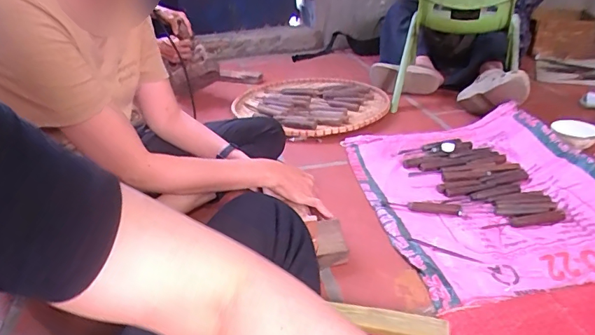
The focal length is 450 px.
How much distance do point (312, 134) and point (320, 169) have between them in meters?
0.129

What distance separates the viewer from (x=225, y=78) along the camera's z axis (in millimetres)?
1565

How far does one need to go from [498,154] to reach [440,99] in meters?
0.369

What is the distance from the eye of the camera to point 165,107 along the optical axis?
922 mm

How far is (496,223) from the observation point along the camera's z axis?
849 mm

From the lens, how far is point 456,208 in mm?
880

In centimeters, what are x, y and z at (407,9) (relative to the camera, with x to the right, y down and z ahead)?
(36.6, -52.7, 148.8)

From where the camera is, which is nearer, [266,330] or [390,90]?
[266,330]

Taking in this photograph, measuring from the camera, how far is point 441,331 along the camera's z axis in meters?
0.624

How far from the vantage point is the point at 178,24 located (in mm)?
1406

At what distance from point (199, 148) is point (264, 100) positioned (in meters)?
0.553

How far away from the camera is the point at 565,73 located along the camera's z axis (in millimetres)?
1616

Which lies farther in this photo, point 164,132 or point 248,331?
point 164,132

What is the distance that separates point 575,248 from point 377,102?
0.725 m

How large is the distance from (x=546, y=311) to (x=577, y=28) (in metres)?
1.346

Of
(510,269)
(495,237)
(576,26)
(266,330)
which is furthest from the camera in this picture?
(576,26)

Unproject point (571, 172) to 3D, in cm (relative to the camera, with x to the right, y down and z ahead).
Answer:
(57.0, 0.9, 92.8)

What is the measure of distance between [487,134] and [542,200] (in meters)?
0.279

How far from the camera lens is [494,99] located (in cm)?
122.8

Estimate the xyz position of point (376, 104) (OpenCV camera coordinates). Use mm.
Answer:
(243, -194, 1364)

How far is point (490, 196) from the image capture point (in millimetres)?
927

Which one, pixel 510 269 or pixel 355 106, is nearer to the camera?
pixel 510 269

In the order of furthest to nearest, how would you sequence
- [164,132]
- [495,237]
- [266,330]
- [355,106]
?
[355,106] > [164,132] > [495,237] > [266,330]
